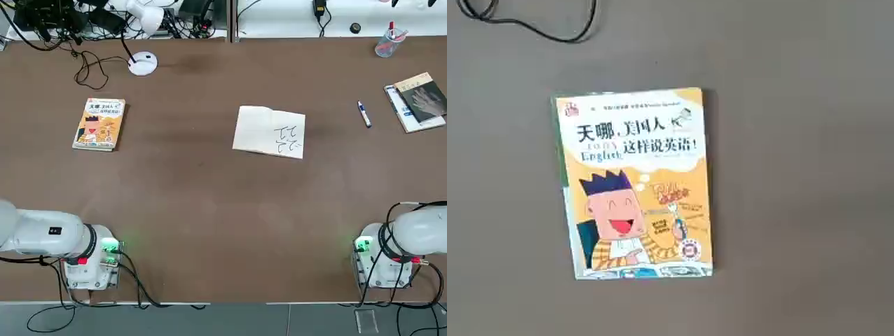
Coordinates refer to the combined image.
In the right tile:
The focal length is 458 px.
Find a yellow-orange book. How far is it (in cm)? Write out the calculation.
Position in the image: (637, 184)
Edge pixels: (628, 93), (641, 278)
Size in the image = √((641 − 628)² + (278 − 93)²) = 185 px
Actual size ≈ 23.7 cm
Depth = focal length × actual size / size in the image = 458 × 23.7 / 185 = 58.7 cm
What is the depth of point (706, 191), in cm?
57.8
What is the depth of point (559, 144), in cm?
58.7
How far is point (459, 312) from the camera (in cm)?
66.6
